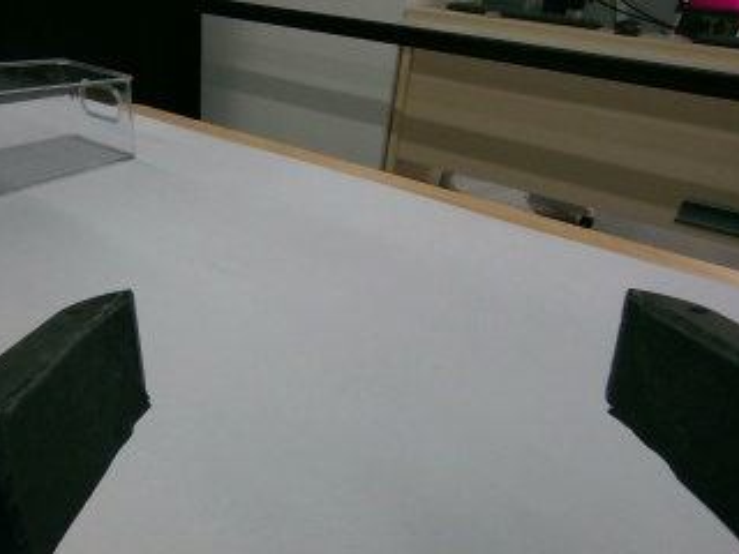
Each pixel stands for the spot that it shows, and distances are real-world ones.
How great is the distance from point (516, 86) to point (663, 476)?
1.325m

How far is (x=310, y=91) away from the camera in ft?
5.288

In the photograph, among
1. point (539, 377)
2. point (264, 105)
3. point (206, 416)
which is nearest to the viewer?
point (206, 416)

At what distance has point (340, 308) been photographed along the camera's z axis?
0.964 ft

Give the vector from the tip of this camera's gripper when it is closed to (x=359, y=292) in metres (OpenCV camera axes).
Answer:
(-0.007, 0.001, 0.199)

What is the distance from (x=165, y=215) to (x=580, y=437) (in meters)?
0.305

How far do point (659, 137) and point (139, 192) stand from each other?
1291 mm

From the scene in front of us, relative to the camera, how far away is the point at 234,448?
0.646 feet

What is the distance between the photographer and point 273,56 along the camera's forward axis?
1620mm

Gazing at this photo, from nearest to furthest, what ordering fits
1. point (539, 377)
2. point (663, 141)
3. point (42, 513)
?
1. point (42, 513)
2. point (539, 377)
3. point (663, 141)

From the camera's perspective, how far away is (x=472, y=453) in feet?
0.704

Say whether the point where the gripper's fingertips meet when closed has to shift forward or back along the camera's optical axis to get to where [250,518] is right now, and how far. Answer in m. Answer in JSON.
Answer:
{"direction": "forward", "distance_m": 0.061}

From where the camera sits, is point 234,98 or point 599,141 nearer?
point 599,141

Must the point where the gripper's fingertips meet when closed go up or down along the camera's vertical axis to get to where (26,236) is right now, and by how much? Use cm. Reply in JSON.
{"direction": "up", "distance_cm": 3.5}

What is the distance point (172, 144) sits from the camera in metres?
0.509

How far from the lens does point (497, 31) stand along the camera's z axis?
51.78 inches

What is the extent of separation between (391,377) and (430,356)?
29 millimetres

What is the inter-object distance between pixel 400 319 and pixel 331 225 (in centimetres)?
12.7

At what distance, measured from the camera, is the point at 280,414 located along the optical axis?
0.710 ft

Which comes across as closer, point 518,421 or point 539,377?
point 518,421

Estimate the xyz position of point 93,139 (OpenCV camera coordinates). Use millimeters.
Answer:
(-240, -120, 418)

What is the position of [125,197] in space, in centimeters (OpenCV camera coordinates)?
(-19.5, -6.4, 38.5)

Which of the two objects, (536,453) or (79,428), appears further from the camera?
(536,453)

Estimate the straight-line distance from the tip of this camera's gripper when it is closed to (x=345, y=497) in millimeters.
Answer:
105

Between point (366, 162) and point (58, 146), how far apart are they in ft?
4.214

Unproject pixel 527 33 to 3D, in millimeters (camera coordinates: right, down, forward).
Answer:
(396, -614, 1293)

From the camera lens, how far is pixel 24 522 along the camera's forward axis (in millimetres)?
58
